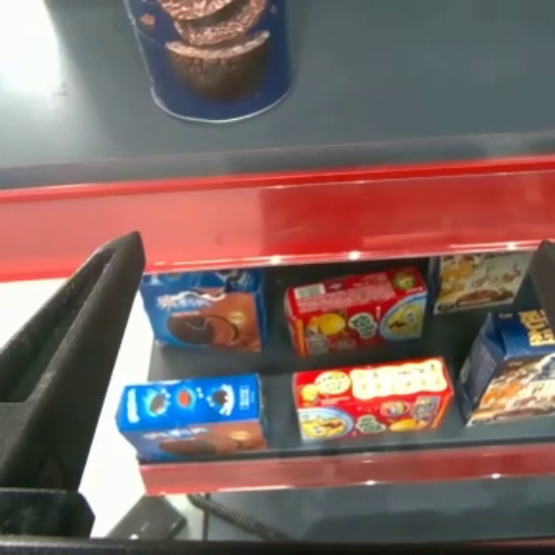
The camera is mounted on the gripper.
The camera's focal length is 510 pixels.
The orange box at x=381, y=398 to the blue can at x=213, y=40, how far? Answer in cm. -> 37.3 centimeters
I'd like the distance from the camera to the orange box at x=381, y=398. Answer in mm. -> 485 millimeters
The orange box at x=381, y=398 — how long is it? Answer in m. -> 0.150 meters
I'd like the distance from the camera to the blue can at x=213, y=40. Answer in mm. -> 196 millimeters
